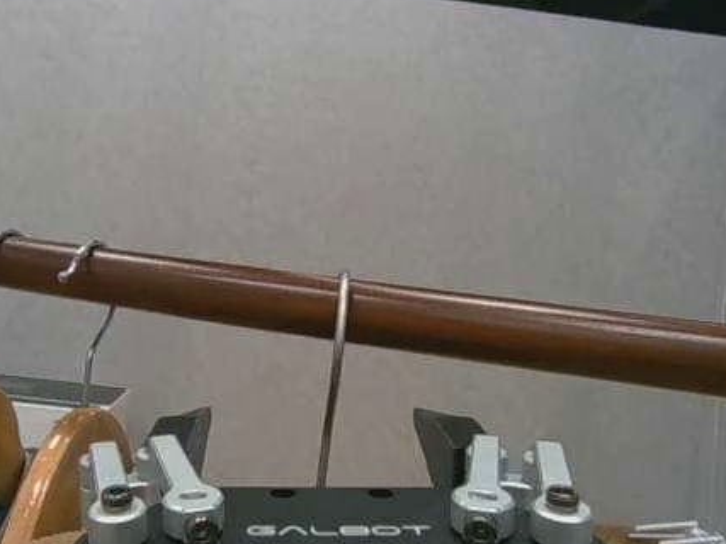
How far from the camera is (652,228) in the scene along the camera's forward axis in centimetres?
198.7

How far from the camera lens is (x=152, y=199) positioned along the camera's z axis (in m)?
1.77

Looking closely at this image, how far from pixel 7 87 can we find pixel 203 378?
0.96 m

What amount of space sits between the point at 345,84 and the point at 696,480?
4.902ft

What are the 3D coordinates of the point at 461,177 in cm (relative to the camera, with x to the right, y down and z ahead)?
(27.0, -26.3, 190.7)

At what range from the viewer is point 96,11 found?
1743 mm

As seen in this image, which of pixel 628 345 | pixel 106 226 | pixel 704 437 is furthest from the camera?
pixel 704 437

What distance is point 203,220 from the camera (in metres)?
1.80

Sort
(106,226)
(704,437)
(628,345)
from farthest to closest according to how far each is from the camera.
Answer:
(704,437)
(106,226)
(628,345)

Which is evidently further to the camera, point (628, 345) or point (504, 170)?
point (504, 170)

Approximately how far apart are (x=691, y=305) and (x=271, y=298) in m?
1.99

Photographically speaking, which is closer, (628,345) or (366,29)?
(628,345)

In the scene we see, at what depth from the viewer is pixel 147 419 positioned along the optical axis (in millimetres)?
1742

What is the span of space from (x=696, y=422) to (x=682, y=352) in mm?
1989

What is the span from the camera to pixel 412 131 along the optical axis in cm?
188.4

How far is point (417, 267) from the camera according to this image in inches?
74.34

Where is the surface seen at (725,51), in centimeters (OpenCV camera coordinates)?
(101.6, -62.4, 201.1)

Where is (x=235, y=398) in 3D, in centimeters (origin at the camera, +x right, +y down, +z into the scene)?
(-35.4, 35.1, 181.2)

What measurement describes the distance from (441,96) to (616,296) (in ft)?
2.46

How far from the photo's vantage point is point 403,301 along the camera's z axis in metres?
0.25

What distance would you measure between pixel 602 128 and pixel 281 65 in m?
0.92

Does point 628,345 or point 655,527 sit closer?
point 628,345

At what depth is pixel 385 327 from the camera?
245mm
